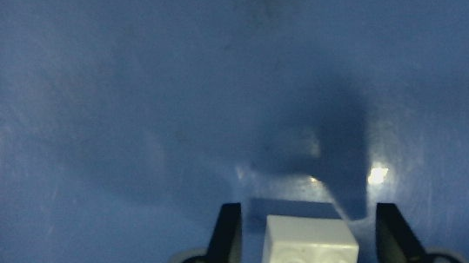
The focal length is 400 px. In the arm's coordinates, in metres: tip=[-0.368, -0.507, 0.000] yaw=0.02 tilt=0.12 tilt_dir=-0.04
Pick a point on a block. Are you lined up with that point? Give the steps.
Block: pixel (306, 251)
Where the gripper would land: (311, 221)
Offset right in the image ≈ -0.005 m
Offset up in the image ≈ -0.005 m
Image right, in the arm's axes = (cos(yaw), sin(yaw)) = (cos(0.02), sin(0.02)) = (1.000, 0.020)
Image up, in the arm's axes = (-sin(yaw), cos(yaw)) = (-0.020, 1.000)
Move = offset right × image right + offset up × image up = -0.005 × (1.000, 0.020) + (-0.005) × (-0.020, 1.000) = (-0.005, -0.005) m
Goal = tip + move = (-0.368, -0.507) + (-0.005, -0.005) = (-0.373, -0.512) m
Length of the move = √((-0.005)² + (-0.005)²) = 0.007 m
Lined up (within 0.02 m)? 0.007 < 0.02, so yes
